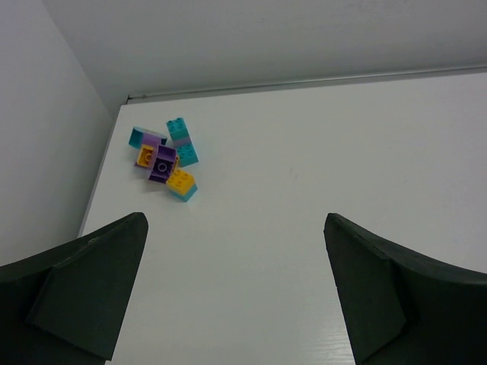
Prompt: If the left half of the photo were blacked out, could you still see the purple lego at pixel [163, 161]?
Response: no

Prompt: Which half of the frame is the better place to drop a tool that must not touch the purple lego at pixel [163, 161], right or left?
Response: right

Prompt: If a perception system reported the yellow lego at pixel [179, 182]'s side relative to the gripper in the camera view with left and right swapped by a bug, which side would it report, right or left?
Response: right

